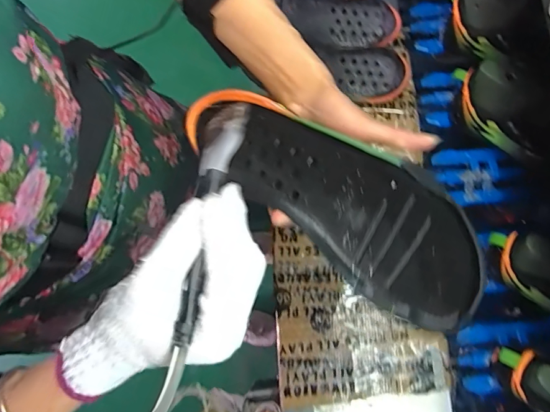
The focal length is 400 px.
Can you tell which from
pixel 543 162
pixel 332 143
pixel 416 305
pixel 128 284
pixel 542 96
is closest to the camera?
pixel 128 284

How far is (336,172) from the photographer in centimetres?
31.9

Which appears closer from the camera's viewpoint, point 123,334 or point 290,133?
point 123,334

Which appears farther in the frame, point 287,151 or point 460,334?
point 460,334

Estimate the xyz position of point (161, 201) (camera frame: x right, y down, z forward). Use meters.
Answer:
(-0.117, -0.006, 0.437)

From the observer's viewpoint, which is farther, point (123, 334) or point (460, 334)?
point (460, 334)

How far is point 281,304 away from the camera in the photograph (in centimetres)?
58.6

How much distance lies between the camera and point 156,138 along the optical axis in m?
0.446

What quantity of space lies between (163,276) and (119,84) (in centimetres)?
26.8

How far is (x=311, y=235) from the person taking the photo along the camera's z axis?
0.319 metres

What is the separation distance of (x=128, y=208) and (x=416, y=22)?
581mm

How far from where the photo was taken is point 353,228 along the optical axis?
31.4 cm

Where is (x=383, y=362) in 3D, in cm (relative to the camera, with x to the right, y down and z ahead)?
(15.6, 22.3, 55.6)

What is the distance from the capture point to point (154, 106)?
472 millimetres

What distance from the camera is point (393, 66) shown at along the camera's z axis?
588 mm

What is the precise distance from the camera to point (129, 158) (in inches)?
15.56

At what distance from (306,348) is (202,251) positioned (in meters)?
0.372

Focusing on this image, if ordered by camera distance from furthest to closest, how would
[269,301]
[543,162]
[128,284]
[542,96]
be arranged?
[269,301], [543,162], [542,96], [128,284]

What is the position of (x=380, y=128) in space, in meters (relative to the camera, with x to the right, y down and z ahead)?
(0.086, -0.063, 0.311)

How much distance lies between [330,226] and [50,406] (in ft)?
0.744

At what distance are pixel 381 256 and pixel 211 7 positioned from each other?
0.842 feet

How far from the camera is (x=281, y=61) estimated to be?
1.119 ft

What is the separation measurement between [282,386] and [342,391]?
0.276 feet
